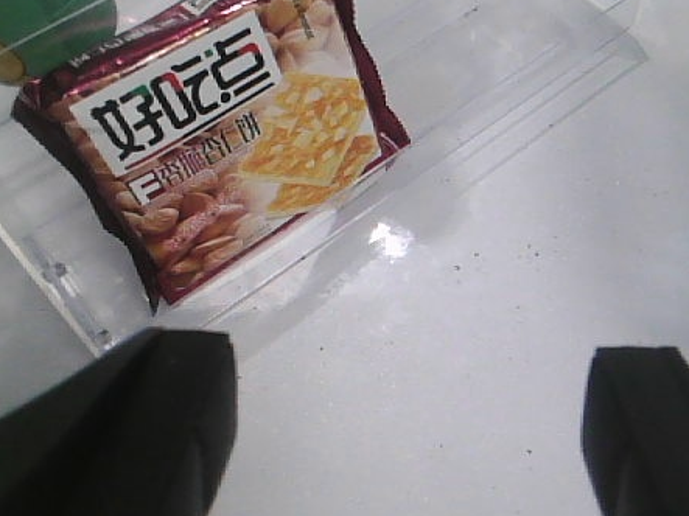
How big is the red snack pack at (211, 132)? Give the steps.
Physical size ≈ 13.5 cm
Opposite edges: (91, 198), (364, 49)
Size in the image = sqrt((364 - 91)^2 + (198 - 49)^2) = 311 px
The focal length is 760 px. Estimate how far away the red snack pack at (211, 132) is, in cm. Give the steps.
Depth = focal length * physical size / size in the image = 760 * 13.5 / 311 = 33.0 cm
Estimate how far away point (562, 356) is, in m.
0.356
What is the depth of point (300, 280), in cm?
37.8
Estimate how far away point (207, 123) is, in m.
0.314
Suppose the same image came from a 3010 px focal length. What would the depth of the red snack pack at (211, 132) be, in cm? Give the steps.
Depth = focal length * physical size / size in the image = 3010 * 13.5 / 311 = 130.7 cm
